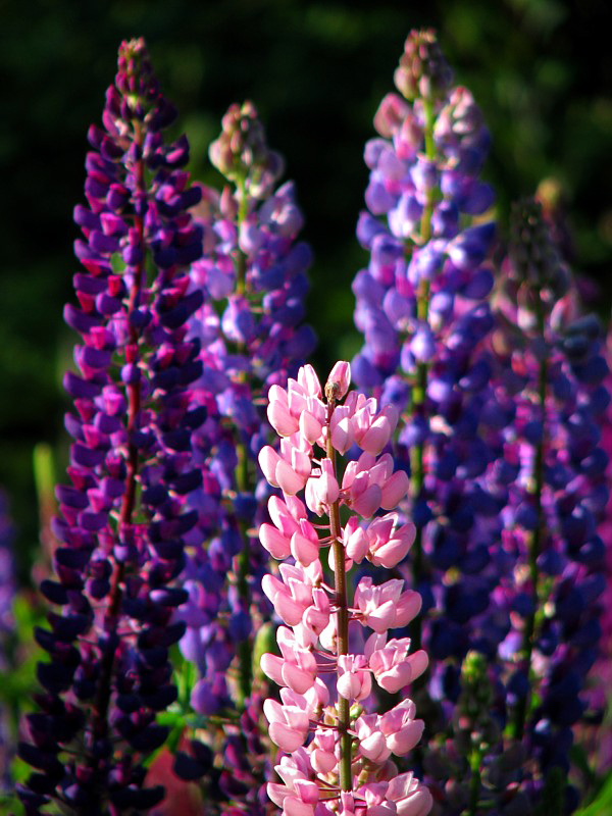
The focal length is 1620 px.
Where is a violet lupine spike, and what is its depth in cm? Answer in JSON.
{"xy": [435, 346], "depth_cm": 58.8}
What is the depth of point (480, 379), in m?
0.590
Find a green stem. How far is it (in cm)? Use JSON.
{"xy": [422, 376], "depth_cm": 60.0}
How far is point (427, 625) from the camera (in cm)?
59.9
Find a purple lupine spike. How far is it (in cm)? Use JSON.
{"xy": [118, 462], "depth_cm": 54.5}
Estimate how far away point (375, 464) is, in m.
0.474
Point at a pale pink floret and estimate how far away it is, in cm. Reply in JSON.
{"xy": [386, 604], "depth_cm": 45.6}
